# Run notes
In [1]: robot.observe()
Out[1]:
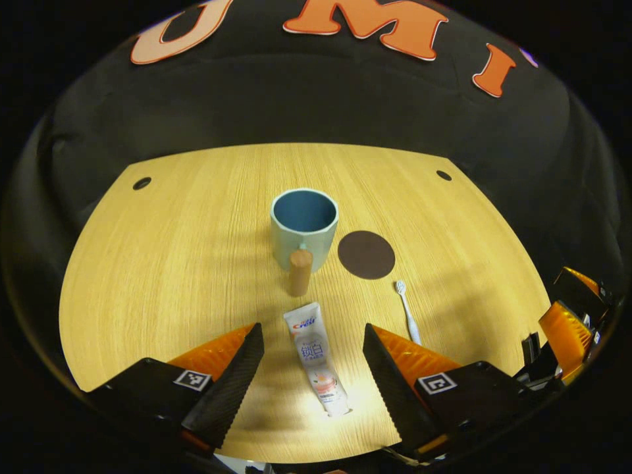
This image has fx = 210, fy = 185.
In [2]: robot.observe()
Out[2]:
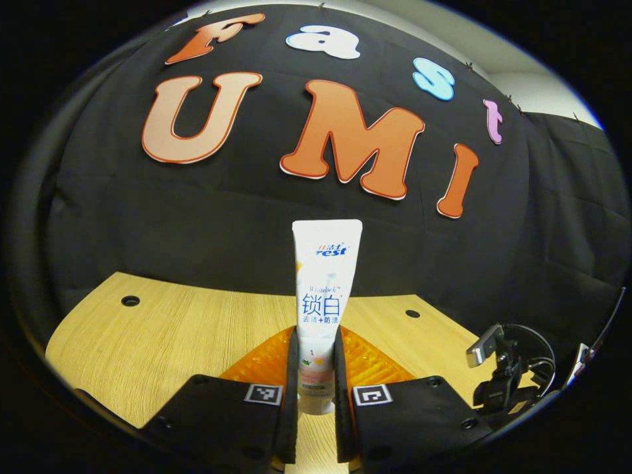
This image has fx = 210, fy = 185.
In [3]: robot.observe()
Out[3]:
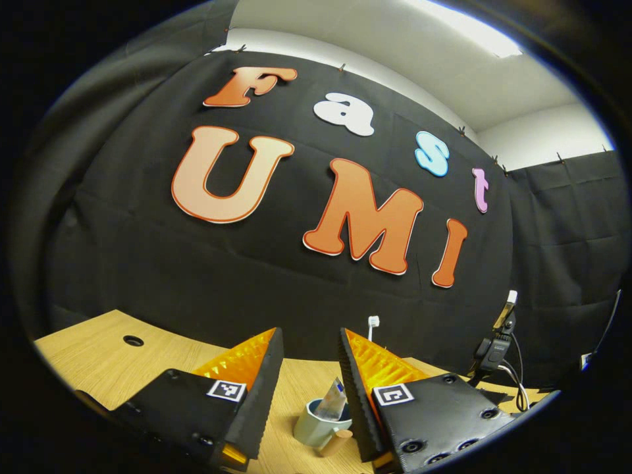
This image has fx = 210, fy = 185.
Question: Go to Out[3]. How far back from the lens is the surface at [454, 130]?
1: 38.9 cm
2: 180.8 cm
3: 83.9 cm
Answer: 3

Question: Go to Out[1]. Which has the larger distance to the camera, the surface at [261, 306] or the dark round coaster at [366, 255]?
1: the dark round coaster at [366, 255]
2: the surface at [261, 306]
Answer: 1

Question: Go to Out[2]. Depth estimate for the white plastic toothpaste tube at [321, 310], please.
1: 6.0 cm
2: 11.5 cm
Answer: 2

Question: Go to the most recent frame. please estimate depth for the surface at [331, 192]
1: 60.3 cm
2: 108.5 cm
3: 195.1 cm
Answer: 1

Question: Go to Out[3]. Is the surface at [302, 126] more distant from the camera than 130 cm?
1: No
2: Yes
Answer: 1

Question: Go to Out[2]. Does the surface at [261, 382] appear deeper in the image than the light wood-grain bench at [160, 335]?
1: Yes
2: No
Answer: 2

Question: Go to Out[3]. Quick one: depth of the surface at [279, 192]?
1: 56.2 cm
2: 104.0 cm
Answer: 1

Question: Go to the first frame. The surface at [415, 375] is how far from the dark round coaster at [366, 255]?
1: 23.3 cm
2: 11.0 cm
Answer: 1

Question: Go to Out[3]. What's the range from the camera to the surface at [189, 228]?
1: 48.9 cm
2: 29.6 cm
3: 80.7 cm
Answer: 1

